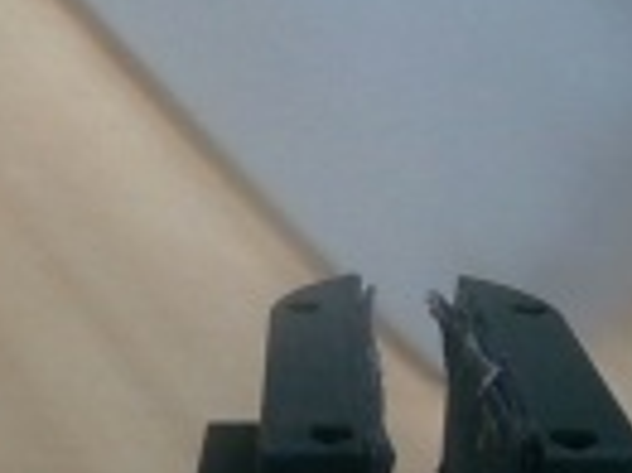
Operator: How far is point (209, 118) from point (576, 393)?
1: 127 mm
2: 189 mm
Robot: 1
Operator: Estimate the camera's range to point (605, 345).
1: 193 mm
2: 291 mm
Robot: 1
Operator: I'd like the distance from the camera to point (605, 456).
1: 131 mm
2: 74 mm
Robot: 2
